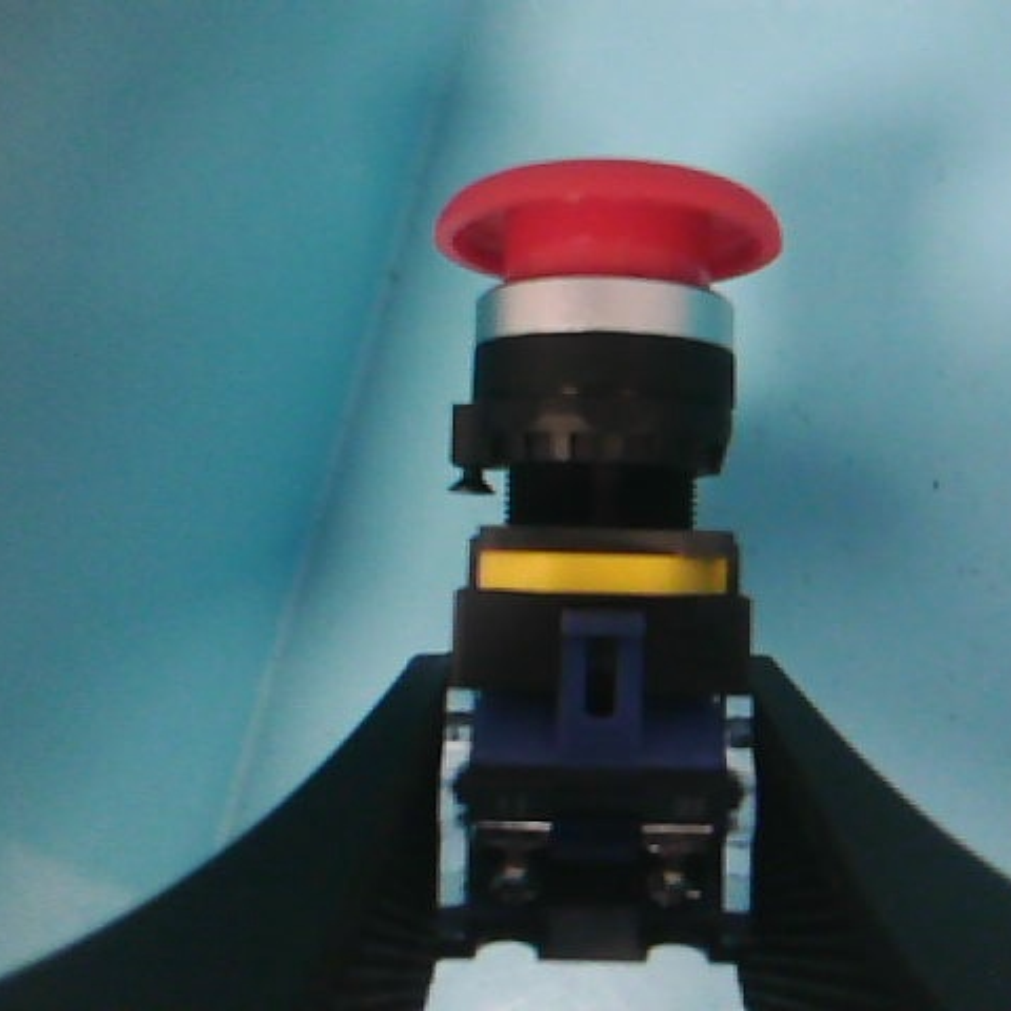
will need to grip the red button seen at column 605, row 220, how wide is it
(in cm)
1.2 centimetres

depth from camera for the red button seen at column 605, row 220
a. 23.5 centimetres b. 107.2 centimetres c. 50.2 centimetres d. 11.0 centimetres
d.

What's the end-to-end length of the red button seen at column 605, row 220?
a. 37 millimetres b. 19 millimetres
a.

